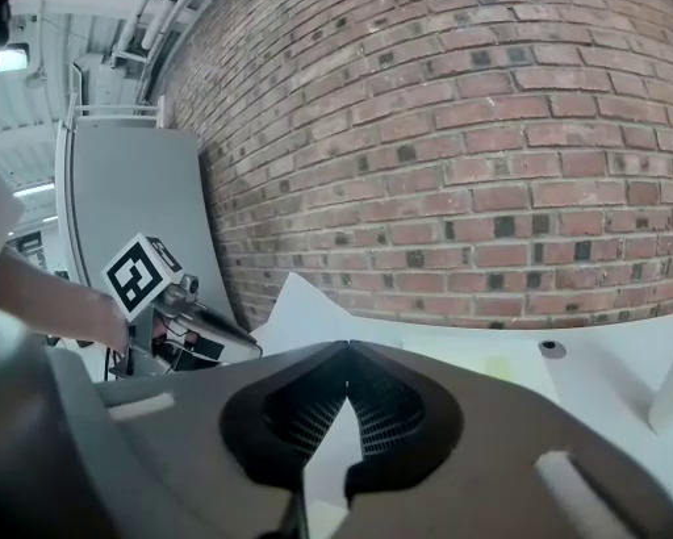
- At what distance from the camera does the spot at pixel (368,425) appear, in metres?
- Its depth is about 0.086 metres.
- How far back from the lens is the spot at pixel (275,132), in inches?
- Around 20.0 inches.
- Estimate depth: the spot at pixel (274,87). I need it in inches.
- It's about 17.9 inches away.
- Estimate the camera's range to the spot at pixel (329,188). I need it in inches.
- 18.9 inches or so.
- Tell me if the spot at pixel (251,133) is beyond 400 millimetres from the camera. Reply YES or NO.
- YES
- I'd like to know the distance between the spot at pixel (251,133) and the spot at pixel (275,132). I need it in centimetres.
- Straight line: 12.2 centimetres.
